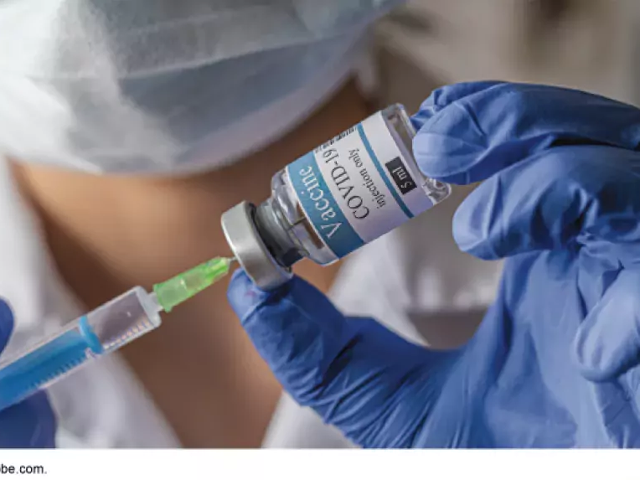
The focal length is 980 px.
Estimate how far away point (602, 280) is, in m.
0.206
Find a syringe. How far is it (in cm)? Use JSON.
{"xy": [90, 338], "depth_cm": 22.7}
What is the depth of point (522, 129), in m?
0.197
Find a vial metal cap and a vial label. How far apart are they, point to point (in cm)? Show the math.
Vial metal cap: pixel (252, 248), depth ≈ 20.6 cm
Vial label: pixel (358, 185), depth ≈ 19.7 cm
Difference in the image plane ≈ 2.5 cm
Depth difference = 20.6 - 19.7 = 0.9 cm
Distance = sqrt(difference in the image plane^2 + depth difference^2) = sqrt(2.5^2 + 0.9^2) = 2.7 cm
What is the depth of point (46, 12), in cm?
22.0
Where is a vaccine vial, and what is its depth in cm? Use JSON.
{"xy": [334, 200], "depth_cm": 19.8}
